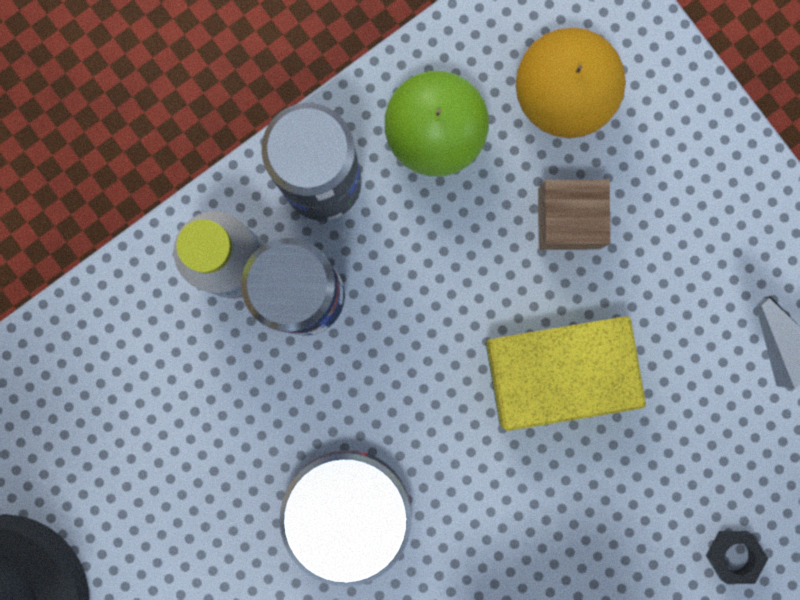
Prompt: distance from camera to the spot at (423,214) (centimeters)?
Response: 80.0

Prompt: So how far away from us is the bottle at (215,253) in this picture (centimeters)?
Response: 67.0

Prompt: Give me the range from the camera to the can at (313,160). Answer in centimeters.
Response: 66.7

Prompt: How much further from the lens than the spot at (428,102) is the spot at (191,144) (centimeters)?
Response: 82.5

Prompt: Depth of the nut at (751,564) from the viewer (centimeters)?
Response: 77.9

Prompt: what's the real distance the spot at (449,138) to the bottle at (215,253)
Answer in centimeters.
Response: 17.1

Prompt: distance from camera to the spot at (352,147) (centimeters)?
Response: 67.0

